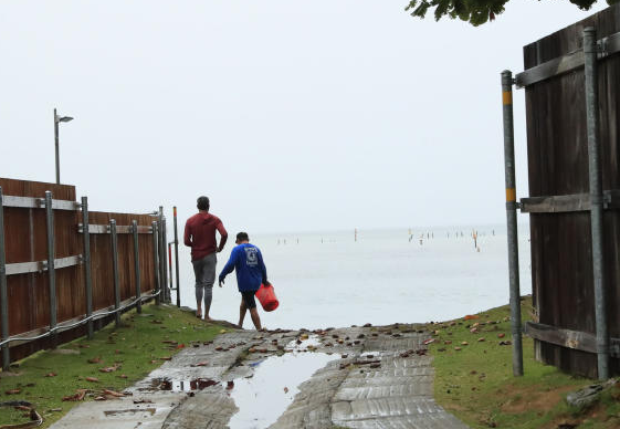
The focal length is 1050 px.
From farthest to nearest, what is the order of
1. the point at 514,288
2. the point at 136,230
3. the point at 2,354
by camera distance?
the point at 136,230 > the point at 2,354 > the point at 514,288

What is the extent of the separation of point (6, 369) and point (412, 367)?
14.5 feet

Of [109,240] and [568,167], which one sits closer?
[568,167]

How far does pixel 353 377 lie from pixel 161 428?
3.07 metres

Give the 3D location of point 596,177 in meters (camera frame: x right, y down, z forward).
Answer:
(2.06, -0.27, 7.55)

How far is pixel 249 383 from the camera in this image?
11133 mm

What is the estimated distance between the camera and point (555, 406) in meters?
7.51

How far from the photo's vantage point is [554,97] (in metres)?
8.56

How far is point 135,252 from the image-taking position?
18827 millimetres

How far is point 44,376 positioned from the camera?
11280 millimetres

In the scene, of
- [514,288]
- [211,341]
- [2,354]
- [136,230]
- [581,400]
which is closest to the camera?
[581,400]

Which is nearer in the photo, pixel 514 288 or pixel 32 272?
pixel 514 288

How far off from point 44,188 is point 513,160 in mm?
6687

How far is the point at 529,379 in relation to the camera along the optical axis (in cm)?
870

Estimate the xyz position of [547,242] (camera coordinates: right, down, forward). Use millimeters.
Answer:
(1986, 236, 8763)

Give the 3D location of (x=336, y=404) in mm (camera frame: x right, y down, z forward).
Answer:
(225, 1609, 8861)

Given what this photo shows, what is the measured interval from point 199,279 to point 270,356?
598 cm

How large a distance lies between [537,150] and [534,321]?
1.49m

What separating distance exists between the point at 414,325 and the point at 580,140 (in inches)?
366

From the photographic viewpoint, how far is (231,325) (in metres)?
19.4

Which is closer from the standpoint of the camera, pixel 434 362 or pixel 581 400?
pixel 581 400

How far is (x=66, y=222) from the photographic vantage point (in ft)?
47.3

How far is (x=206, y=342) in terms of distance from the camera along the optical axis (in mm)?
15204
